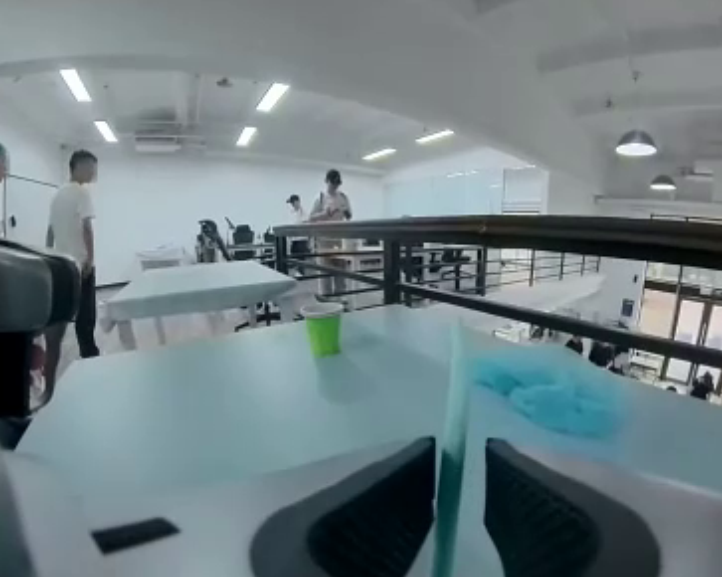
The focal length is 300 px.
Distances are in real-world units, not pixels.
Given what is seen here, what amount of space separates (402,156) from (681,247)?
21.418 ft

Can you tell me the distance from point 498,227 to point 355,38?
296.5cm

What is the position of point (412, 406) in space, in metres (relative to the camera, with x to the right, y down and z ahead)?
(0.064, 0.160, 0.383)

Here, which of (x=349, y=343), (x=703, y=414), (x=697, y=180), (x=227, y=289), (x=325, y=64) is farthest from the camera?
(x=697, y=180)

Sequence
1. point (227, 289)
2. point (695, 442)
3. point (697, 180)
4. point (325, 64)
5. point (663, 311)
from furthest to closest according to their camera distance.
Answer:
point (663, 311) > point (697, 180) > point (325, 64) > point (227, 289) > point (695, 442)

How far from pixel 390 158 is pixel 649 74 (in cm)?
518.4

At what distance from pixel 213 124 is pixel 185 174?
1222mm

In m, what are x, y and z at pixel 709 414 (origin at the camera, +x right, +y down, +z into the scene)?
(0.481, 0.190, 0.218)

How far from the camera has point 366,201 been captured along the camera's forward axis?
6689 millimetres

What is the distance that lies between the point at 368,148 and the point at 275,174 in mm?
2377

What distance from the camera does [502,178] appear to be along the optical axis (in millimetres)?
5061

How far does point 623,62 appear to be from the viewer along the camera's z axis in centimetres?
260.8

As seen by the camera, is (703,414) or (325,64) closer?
(703,414)

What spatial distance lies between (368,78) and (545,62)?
3.150m

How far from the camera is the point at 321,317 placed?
53.9 cm

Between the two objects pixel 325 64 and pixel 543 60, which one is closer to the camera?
pixel 325 64

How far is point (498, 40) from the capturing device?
10.620 feet

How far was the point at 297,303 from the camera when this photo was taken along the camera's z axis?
1.563 meters

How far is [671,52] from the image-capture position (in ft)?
6.142

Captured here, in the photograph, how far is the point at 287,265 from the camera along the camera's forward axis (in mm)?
2463

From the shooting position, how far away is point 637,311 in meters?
5.671

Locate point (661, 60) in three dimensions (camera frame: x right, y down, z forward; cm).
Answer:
(384.2, -337.0, 217.6)

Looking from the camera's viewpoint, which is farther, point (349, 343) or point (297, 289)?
point (297, 289)
